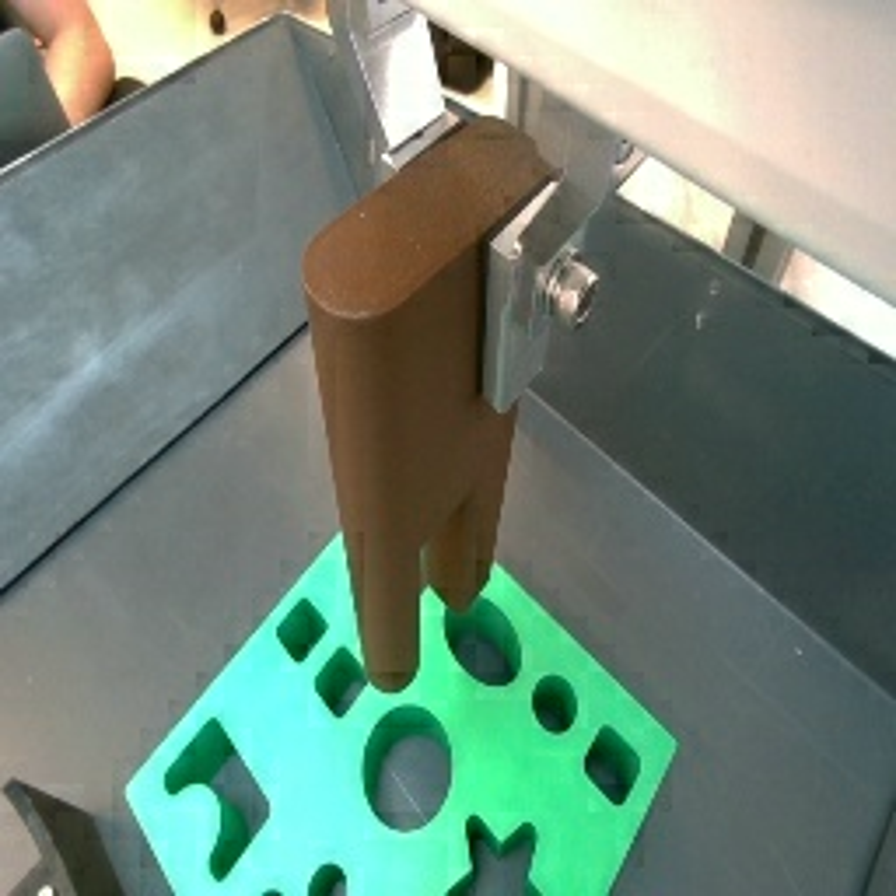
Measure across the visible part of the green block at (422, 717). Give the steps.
Actual size ≈ 28.2 cm
Edge pixels: (187, 717), (649, 717)
Apparent size = 649 - 187 = 462 px
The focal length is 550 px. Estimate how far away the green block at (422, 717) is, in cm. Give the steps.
Depth = focal length · actual size / apparent size = 550 · 28.2 / 462 = 33.6 cm
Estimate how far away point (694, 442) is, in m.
0.410
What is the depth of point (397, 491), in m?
0.138
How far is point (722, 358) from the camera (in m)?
0.375
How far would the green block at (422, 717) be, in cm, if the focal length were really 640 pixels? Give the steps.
Depth = focal length · actual size / apparent size = 640 · 28.2 / 462 = 39.1 cm
